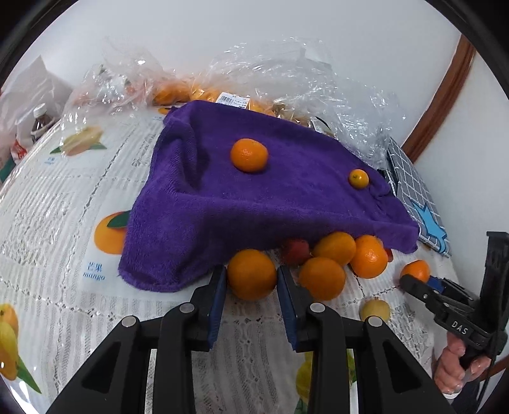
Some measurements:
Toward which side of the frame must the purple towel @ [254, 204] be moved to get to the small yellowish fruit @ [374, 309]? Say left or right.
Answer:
right
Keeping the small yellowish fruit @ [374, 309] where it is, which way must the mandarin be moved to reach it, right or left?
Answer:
right
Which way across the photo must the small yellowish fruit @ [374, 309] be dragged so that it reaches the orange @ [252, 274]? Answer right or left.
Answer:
left
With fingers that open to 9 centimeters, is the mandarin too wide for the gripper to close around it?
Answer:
no
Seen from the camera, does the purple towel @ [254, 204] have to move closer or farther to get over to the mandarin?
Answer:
farther
